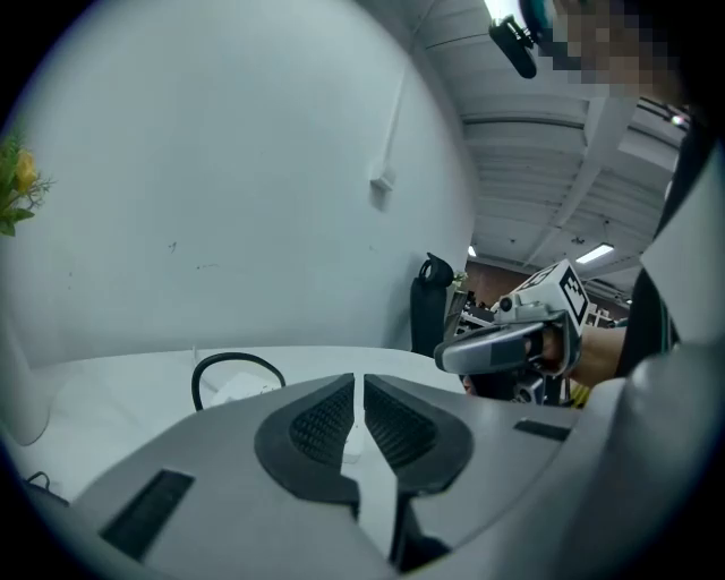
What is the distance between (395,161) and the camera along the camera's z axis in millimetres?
622

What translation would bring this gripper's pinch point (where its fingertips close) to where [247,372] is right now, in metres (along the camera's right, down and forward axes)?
(-0.250, 0.119, 0.187)

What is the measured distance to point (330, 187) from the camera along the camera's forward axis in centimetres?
45.4

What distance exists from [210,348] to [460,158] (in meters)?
2.041

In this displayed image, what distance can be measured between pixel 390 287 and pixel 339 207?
0.452 meters

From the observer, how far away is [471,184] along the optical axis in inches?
63.90

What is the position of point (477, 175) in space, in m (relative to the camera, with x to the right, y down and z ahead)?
(1.546, -1.560, 1.810)

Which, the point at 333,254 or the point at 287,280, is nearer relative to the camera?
the point at 287,280

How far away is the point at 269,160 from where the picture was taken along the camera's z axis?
31.6cm

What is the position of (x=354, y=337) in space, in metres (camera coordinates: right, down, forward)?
(-0.040, 0.201, 0.708)

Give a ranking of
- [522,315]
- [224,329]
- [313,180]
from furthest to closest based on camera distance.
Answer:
[313,180], [224,329], [522,315]

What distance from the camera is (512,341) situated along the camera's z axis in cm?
10.2

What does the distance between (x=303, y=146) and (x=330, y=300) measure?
466 millimetres

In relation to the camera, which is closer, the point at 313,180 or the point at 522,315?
the point at 522,315

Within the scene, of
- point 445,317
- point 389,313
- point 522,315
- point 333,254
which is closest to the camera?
point 522,315

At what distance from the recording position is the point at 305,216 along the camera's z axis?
0.428 metres

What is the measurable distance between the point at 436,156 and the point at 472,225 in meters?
1.531

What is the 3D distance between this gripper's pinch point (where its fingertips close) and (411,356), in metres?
0.536

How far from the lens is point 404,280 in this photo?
2.993 ft

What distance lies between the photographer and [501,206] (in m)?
2.378

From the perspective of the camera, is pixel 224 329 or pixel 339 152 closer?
pixel 224 329

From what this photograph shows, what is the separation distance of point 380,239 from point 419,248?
382 millimetres

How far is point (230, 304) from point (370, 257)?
0.495 metres

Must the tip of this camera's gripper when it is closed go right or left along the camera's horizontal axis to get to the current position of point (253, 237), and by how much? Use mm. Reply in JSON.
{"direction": "left", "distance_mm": 263}

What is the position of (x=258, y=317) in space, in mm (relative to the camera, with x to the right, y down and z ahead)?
(-272, 73, 401)

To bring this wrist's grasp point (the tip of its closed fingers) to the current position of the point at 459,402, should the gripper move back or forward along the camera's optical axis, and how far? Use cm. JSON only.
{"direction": "back", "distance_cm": 5.1}

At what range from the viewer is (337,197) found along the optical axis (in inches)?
18.91
